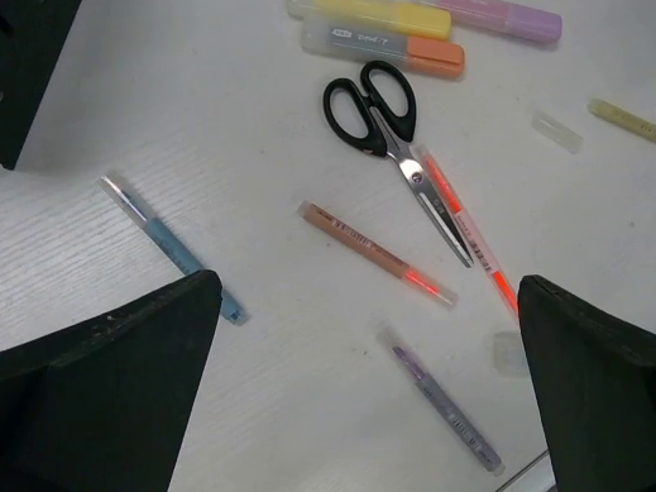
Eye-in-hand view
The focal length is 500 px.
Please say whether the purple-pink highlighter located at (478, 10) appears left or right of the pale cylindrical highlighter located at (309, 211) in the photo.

Right

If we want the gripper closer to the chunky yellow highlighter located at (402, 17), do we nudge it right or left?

Right

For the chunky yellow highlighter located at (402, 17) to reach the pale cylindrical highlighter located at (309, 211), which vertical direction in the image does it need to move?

Down

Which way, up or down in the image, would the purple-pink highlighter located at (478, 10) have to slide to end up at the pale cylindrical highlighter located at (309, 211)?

Down

